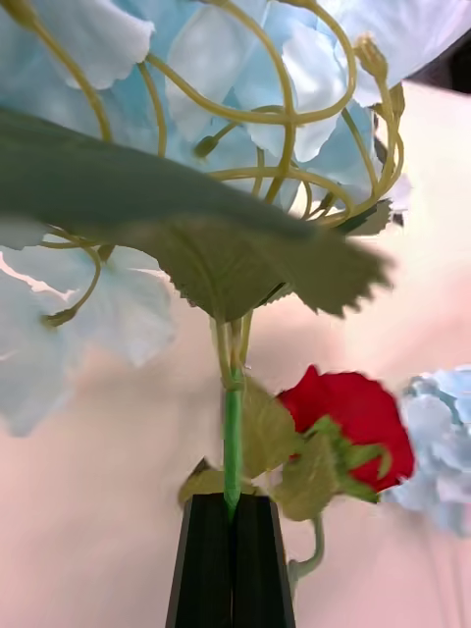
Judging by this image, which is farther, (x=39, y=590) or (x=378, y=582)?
(x=378, y=582)

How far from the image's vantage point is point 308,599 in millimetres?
271

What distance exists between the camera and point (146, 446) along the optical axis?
0.778 ft

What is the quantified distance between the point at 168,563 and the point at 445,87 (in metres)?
2.50

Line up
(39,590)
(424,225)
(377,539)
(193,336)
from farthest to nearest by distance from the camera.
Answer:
(424,225)
(377,539)
(193,336)
(39,590)

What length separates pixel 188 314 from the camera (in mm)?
265

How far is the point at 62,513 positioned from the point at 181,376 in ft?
0.33

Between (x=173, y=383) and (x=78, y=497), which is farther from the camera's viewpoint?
(x=173, y=383)

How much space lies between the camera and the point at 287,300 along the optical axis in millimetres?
307

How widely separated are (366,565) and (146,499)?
0.19 meters

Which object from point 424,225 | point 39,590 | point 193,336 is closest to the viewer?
point 39,590

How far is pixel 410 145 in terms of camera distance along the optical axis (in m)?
0.42

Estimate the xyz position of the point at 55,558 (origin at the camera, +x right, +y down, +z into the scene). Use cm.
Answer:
(-9.6, 13.2, 20.5)

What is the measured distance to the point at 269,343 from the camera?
29.2cm

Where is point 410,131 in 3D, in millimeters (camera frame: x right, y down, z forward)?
(198, -205, 427)

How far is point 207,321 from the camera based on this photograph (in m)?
0.27

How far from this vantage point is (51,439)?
214 millimetres

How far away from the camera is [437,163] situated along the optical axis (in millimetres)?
441

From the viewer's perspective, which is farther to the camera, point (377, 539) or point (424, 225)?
point (424, 225)

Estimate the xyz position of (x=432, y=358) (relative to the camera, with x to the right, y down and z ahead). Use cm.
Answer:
(19.6, 4.4, 37.8)

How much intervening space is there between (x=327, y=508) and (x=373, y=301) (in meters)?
0.18

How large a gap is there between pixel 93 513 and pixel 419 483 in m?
0.23

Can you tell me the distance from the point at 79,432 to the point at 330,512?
0.642ft
